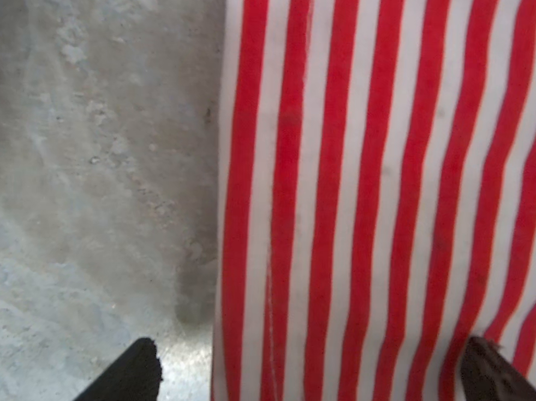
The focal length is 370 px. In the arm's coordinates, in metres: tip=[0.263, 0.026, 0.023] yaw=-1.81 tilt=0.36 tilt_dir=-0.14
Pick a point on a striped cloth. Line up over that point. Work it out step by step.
Striped cloth: at (532, 116)
Where the gripper would land: (296, 360)
Offset right in the image ≈ 0.056 m
Offset up in the image ≈ 0.059 m
Image right, in the arm's axes = (cos(yaw), sin(yaw)) = (cos(-1.81), sin(-1.81)) = (-0.237, -0.972)
Image up, in the arm's axes = (-sin(yaw), cos(yaw)) = (0.972, -0.237)
Move = offset right × image right + offset up × image up = 0.056 × (-0.237, -0.972) + 0.059 × (0.972, -0.237) = (0.044, -0.068) m
Target = tip + move = (0.263, 0.026) + (0.044, -0.068) = (0.307, -0.042) m
Distance to move = √(0.044² + (-0.068)²) = 0.081 m
Lined up before the move (within 0.02 m)? 0.081 ≥ 0.02, so no
